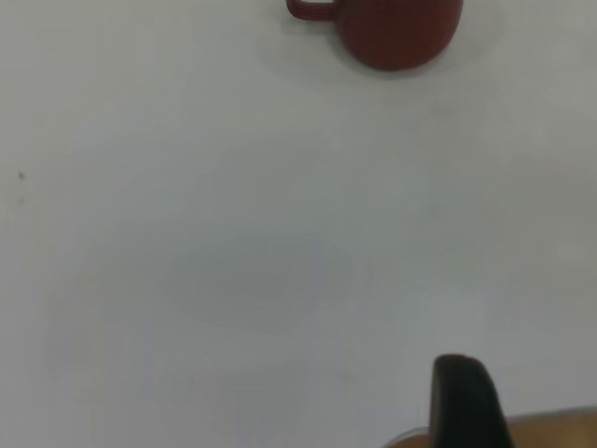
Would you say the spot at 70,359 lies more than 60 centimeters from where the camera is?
no

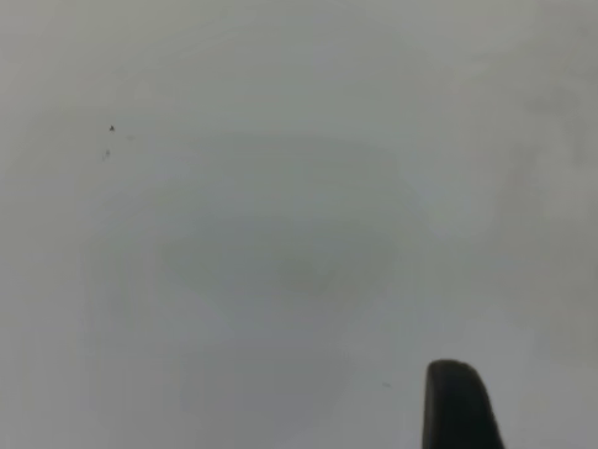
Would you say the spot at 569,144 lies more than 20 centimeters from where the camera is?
yes

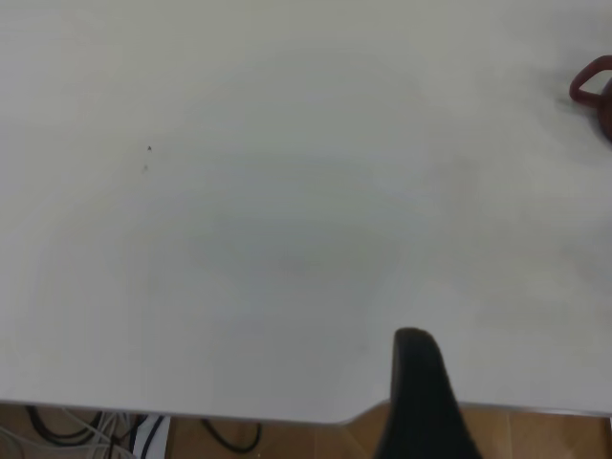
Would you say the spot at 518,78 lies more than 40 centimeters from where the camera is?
yes

